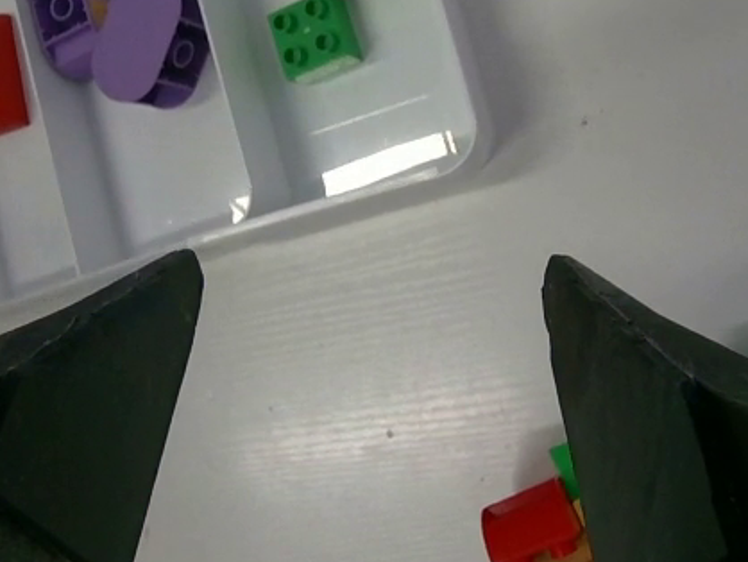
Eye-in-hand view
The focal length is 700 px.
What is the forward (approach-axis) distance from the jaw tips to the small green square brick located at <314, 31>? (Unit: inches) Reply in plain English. About 6.6 inches.
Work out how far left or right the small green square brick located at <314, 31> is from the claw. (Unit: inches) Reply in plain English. From here, 1.2 inches left.
